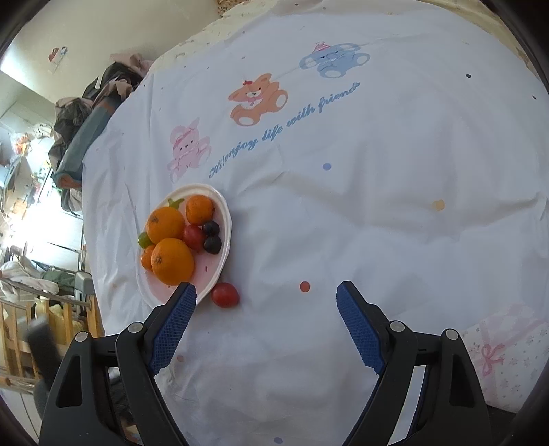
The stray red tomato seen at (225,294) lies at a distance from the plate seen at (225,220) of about 9.2 cm.
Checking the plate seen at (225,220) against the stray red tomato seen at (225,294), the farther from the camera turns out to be the plate.
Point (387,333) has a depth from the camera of 6.7 cm.
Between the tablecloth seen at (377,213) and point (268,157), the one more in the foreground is the tablecloth seen at (377,213).
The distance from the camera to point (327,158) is 22.9 cm.
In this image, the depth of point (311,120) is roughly 25.6 cm.
